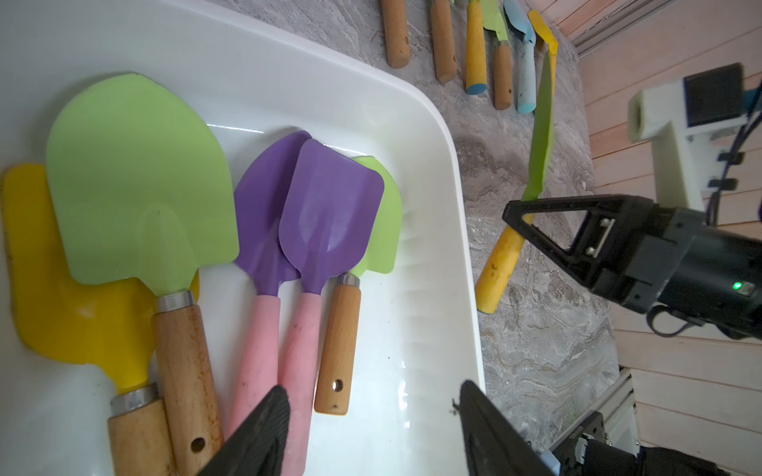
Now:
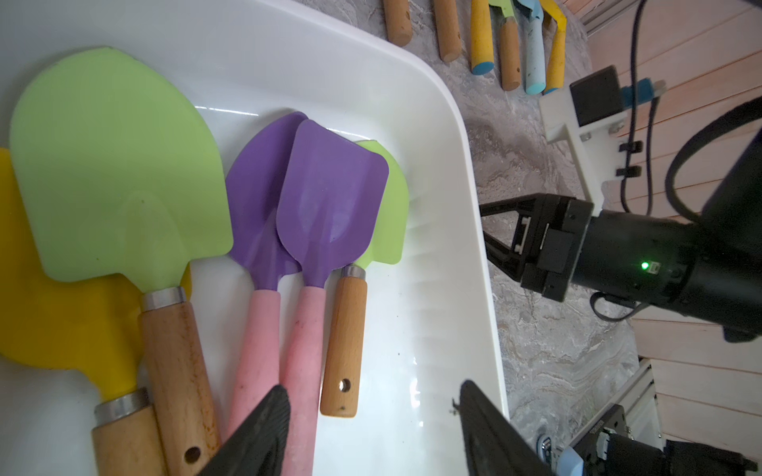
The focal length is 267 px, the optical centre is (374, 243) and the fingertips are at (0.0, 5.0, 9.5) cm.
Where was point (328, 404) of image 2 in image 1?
[321, 402]
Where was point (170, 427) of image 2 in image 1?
[178, 419]
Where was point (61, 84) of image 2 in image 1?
[93, 108]
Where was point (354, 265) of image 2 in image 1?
[349, 274]
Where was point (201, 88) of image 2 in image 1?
[211, 107]
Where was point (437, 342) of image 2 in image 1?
[424, 348]
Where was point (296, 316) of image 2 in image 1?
[294, 320]
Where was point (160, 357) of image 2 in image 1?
[171, 355]
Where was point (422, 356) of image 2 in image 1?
[411, 360]
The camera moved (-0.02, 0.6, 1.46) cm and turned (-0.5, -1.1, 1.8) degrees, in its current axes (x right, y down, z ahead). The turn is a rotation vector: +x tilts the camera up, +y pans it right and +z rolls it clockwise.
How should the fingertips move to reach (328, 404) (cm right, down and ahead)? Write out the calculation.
Same point in image 1: (321, 402)
Lens distortion: small
Corrected for the turn = (321, 402) rotated by (0.5, 1.1, -1.8) degrees = (331, 400)
Shift in y = 400 − 404 = -4 px, too small to triangulate
Estimated depth ≈ 15.5 cm
Right of the camera ≈ -2.7 cm
Down from the camera ≈ 8.8 cm
From the fingertips = (right, down, depth) − fingertips = (-2.7, 8.8, 15.5) − (0.0, 5.0, 9.5) = (-2.7, 3.8, 6.0) cm
Would closing now pinch that exact spot? no
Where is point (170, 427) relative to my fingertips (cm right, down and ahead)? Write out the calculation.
Same point in image 1: (178, 419)
Lens distortion: small
Corrected for the turn = (178, 419) rotated by (0.5, 1.1, -1.8) degrees = (192, 419)
Shift in x = 192 − 170 = 22 px
Pixels from centre = 192 − 374 = -182 px
Depth = (focal length × move right − pixels from centre × move ahead) / shift = (267 × (-0.02) − (-182) × 1.46) / 22 = (-5.34 − (-265.72)) / 22 = 260.38 / 22 = 11.8 cm
Right of the camera ≈ -9.0 cm
Down from the camera ≈ 7.6 cm
From the fingertips = (right, down, depth) − fingertips = (-9.0, 7.6, 11.8) − (0.0, 5.0, 9.5) = (-9.0, 2.6, 2.3) cm
Would closing now pinch that exact spot? no
